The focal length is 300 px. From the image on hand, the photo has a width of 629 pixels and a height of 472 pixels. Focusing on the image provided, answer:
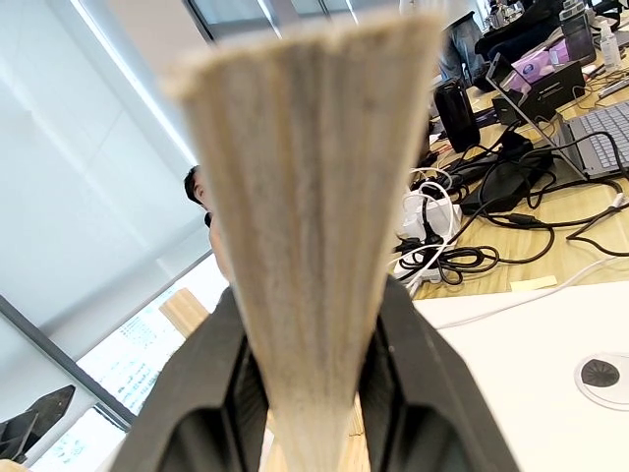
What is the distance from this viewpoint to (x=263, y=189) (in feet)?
0.162

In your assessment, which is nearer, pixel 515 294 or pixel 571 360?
pixel 571 360

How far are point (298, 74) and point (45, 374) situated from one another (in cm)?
162.8

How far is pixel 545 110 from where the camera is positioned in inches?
34.34

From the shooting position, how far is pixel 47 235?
127.9 centimetres

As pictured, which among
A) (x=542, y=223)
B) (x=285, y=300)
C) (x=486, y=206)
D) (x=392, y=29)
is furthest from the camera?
(x=486, y=206)

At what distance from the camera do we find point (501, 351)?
33.1 centimetres

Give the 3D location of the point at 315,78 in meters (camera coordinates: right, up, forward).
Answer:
(0.000, 0.025, 0.043)

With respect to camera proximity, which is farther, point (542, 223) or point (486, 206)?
point (486, 206)

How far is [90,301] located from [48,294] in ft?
0.513

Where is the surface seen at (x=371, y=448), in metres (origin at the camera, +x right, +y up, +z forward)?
(0.014, -0.048, 0.073)

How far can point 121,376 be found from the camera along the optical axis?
1430mm

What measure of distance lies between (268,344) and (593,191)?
2.074 ft

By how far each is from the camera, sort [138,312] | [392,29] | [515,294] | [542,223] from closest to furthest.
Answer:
[392,29]
[515,294]
[542,223]
[138,312]

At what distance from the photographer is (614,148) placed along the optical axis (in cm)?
50.8

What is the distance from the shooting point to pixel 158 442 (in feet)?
0.162

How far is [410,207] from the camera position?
0.580m

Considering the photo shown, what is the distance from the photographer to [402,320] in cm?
7.0

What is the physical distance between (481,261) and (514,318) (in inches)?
4.54

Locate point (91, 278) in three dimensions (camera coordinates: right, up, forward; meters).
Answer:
(-1.020, -0.119, 1.373)

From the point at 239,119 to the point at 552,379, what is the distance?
1.196ft

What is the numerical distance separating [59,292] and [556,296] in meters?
1.659

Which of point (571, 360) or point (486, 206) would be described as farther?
point (486, 206)
